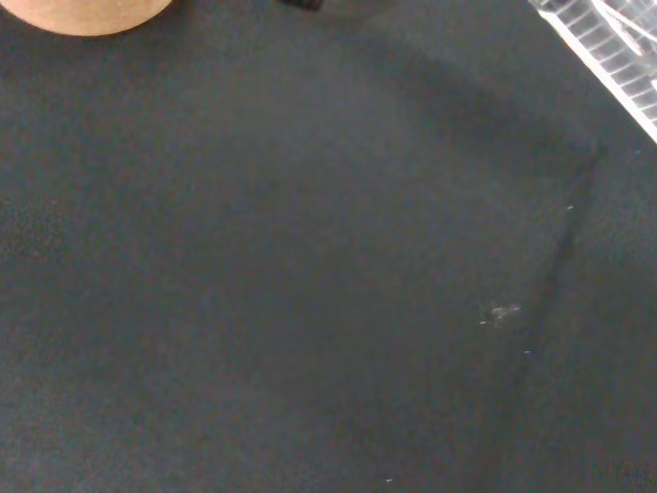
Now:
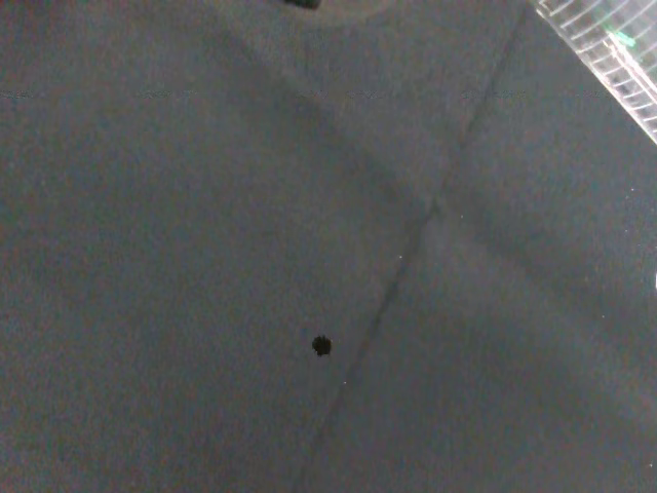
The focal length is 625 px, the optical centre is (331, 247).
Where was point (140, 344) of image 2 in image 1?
[302, 329]
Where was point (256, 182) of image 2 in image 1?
[393, 153]
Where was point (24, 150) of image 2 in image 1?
[171, 159]
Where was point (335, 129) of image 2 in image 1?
[469, 86]
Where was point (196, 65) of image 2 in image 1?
[316, 50]
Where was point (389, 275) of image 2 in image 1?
[559, 229]
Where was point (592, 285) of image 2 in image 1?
out of view
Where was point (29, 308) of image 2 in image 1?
[195, 304]
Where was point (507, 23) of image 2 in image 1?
out of view
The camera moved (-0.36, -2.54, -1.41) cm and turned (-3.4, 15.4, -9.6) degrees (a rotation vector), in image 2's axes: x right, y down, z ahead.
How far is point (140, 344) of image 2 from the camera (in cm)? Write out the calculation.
Same point in image 1: (302, 329)
Lens distortion: small
Without the rotation = (302, 329) rotated by (3.4, -15.4, 9.6) degrees = (118, 274)
Disparity in y = 274 - 344 = -70 px
Pixels from centre = 274 - 247 = 27 px
Depth = (focal length * move down - pixels from centre * move ahead) / disparity = (625 * (-2.54) - 27 * (-1.41)) / (-70) = (-1587.5 - (-38.07)) / (-70) = -1549.43 / (-70) = 22.1 cm
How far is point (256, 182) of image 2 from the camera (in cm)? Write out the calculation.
Same point in image 1: (393, 153)
Lens distortion: small
Without the rotation = (393, 153) rotated by (3.4, -15.4, 9.6) degrees = (243, 112)
Disparity in y = 112 - 182 = -70 px
Pixels from centre = 112 - 247 = -135 px
Depth = (focal length * move down - pixels from centre * move ahead) / disparity = (625 * (-2.54) - (-135) * (-1.41)) / (-70) = (-1587.5 - 190.35) / (-70) = -1777.85 / (-70) = 25.4 cm
